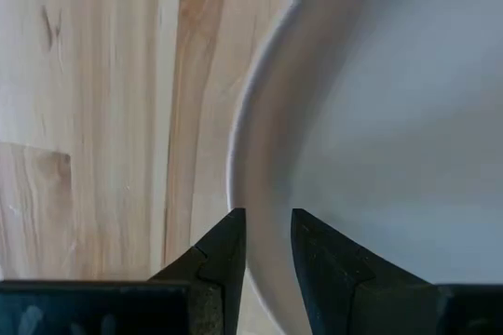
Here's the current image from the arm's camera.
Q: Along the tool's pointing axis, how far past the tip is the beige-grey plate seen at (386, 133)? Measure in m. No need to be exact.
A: About 0.01 meters.
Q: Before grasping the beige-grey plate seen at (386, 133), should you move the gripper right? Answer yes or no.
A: Yes.
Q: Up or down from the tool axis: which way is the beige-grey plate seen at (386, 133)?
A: Up.
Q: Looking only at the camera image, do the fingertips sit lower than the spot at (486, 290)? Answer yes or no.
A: No.
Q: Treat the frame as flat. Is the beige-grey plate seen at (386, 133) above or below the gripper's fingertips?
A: Above.
